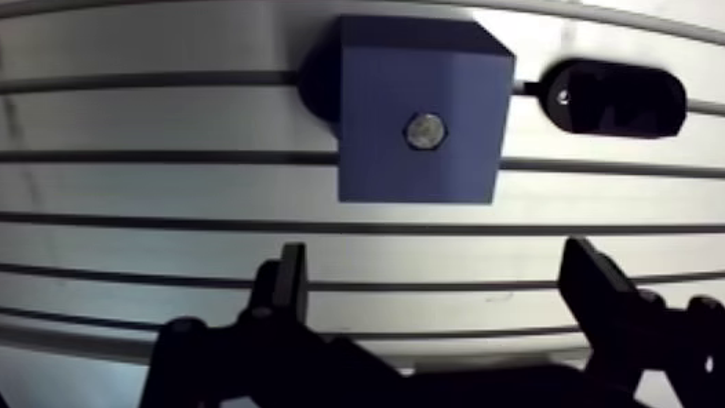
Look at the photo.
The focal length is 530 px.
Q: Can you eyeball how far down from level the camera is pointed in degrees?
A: Approx. 57°.
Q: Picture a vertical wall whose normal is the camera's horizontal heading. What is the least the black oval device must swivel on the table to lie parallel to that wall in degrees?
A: Approx. 3°.
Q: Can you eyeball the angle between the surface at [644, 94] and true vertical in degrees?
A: Approx. 18°.
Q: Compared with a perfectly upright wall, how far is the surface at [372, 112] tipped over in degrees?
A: Approx. 90°.
